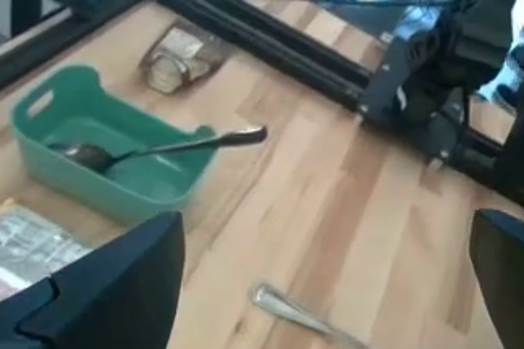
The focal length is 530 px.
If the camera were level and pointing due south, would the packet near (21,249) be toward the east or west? east
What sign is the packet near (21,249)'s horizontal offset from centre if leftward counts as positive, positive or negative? positive
